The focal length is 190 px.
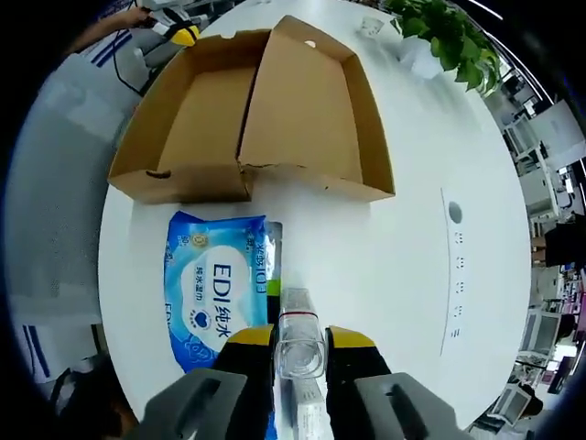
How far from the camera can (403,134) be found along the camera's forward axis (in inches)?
10.52

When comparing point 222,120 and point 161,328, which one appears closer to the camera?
point 161,328

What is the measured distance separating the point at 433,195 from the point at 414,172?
50 mm

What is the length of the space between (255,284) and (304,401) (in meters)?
0.129

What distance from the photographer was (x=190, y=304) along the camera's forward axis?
0.162m

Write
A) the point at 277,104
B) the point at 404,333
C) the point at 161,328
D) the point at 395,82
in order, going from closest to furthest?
the point at 277,104 → the point at 161,328 → the point at 404,333 → the point at 395,82

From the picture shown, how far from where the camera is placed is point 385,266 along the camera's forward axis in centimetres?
22.8

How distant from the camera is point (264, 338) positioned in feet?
0.294

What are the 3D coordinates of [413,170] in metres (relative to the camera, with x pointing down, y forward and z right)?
(-0.103, 0.257, 0.178)

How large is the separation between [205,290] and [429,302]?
0.966 feet

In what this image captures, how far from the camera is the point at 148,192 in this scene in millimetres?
161

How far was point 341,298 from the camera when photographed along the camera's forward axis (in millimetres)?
216

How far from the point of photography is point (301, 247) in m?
0.219

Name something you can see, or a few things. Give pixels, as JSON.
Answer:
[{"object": "clear-capped white bottle", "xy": [300, 343]}, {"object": "grey mesh chair", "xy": [50, 192]}]

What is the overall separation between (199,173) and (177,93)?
227 millimetres

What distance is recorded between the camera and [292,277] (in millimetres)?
213

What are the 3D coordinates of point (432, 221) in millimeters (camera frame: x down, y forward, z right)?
(-23, 248, 202)

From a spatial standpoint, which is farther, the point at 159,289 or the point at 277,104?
the point at 159,289
